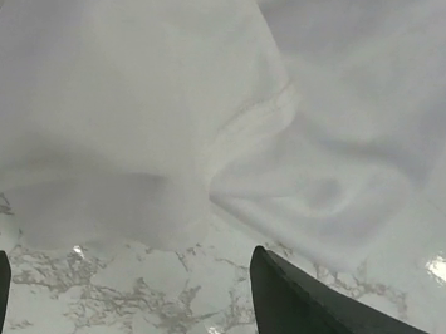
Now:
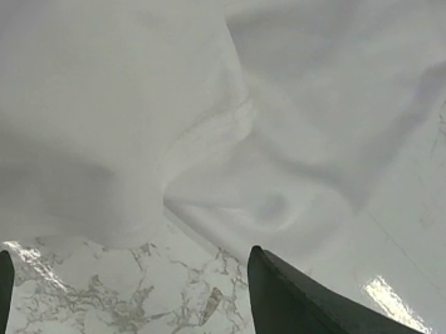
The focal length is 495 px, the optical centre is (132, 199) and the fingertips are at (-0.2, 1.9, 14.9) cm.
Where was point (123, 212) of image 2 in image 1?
[163, 215]
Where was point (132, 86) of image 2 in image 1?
[164, 83]
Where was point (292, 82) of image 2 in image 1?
[335, 58]
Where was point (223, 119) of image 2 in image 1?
[265, 107]
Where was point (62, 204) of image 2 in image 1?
[100, 209]
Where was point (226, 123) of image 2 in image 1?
[268, 111]
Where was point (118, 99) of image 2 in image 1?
[151, 99]
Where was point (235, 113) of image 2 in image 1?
[277, 100]
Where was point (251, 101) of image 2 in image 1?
[293, 85]
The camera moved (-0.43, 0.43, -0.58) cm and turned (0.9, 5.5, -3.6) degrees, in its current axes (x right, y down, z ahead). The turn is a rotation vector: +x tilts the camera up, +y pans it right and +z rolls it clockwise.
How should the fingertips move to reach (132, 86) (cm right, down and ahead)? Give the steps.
Match in image 1: (164, 83)
Lens distortion: small
With the camera's turn undone = (164, 83) rotated by (-0.9, -5.5, 3.6) degrees = (123, 92)
Parallax in x = 123 - 132 = -9 px, too small to triangulate
Estimated depth ≈ 21.3 cm
Right of the camera = (x - centre x) × depth / focal length = (132 - 132) × 21.3 / 495 = 0.0 cm
Down from the camera = (y - centre y) × depth / focal length = (86 - 199) × 21.3 / 495 = -4.9 cm
Offset = (right, down, depth) - fingertips = (0.0, -4.9, 21.3) - (-0.2, 1.9, 14.9) = (0.2, -6.8, 6.4) cm
If I closed now, would that point be between the fingertips? no
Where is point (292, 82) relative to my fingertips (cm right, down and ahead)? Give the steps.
Match in image 1: (335, 58)
Lens distortion: small
With the camera's turn undone = (335, 58) rotated by (-0.9, -5.5, 3.6) degrees = (289, 82)
Parallax in x = 289 - 292 = -3 px, too small to triangulate
Estimated depth ≈ 28.8 cm
Right of the camera = (x - centre x) × depth / focal length = (292 - 132) × 28.8 / 495 = 9.3 cm
Down from the camera = (y - centre y) × depth / focal length = (82 - 199) × 28.8 / 495 = -6.8 cm
Offset = (right, down, depth) - fingertips = (9.3, -6.8, 28.8) - (-0.2, 1.9, 14.9) = (9.5, -8.7, 13.9) cm
If I closed now, would that point be between the fingertips? no
